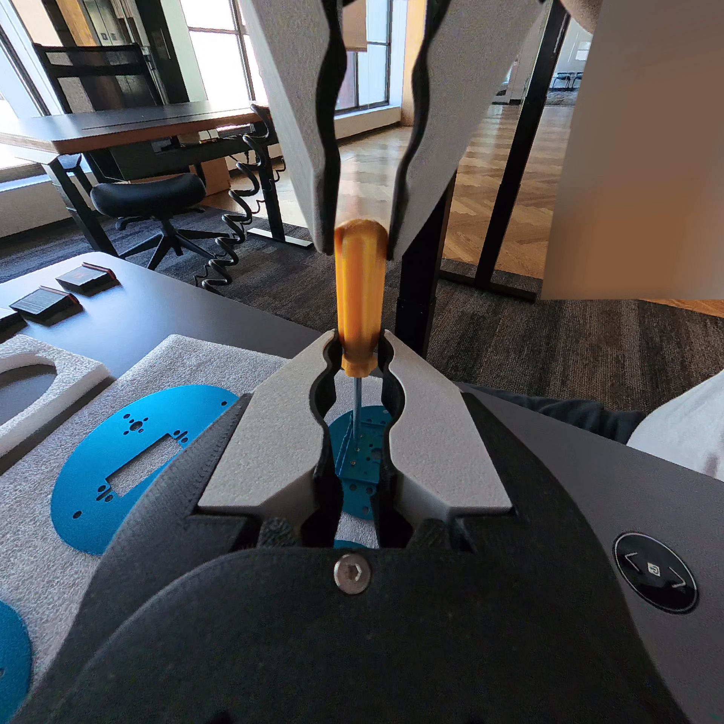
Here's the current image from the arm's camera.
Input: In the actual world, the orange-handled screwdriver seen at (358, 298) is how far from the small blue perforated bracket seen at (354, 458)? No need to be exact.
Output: roughly 12 cm
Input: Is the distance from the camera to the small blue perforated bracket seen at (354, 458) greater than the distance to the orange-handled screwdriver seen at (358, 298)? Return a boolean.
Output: true
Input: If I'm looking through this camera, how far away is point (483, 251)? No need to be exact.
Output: roughly 154 cm
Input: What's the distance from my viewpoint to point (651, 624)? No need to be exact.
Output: roughly 14 cm
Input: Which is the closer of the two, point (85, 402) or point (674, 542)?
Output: point (674, 542)
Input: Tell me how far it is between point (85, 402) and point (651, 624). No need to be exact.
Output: roughly 38 cm
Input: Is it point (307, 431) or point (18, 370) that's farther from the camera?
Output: point (18, 370)
